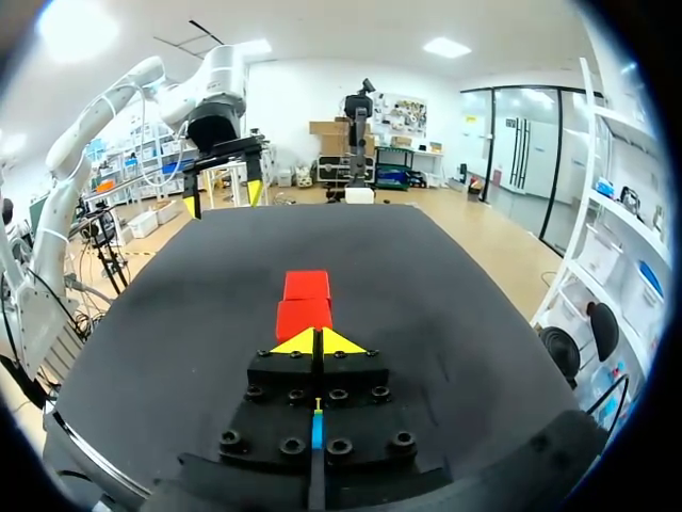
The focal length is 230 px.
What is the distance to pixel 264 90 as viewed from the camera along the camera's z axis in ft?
10.899

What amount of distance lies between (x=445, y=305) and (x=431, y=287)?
44 mm

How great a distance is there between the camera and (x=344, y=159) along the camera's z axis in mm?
3484

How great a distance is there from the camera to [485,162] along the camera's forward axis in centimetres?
329.4

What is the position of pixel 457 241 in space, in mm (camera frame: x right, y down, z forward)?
(1393, -74, 2108)

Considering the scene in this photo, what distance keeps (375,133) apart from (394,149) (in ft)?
1.753

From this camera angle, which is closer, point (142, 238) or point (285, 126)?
point (142, 238)

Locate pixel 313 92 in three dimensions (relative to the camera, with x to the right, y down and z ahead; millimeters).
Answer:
(-233, -2867, 3412)

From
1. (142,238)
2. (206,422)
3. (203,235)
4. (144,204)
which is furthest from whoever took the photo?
(144,204)

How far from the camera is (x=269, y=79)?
10.580ft

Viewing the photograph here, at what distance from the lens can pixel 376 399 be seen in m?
0.062

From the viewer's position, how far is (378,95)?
3.497 meters

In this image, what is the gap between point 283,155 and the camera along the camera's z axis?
3918mm

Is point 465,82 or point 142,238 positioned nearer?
point 142,238

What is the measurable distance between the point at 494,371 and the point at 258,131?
2.360 meters

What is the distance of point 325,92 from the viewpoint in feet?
11.235

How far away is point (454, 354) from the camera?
211 millimetres

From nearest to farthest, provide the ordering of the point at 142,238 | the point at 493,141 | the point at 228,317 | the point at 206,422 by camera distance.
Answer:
the point at 206,422 → the point at 228,317 → the point at 142,238 → the point at 493,141

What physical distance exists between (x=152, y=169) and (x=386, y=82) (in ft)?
16.307

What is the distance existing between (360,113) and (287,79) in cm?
233.8

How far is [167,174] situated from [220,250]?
452.2 cm

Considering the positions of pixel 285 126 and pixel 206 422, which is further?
pixel 285 126

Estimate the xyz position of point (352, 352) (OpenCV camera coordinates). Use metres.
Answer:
(0.010, 0.042, 0.084)
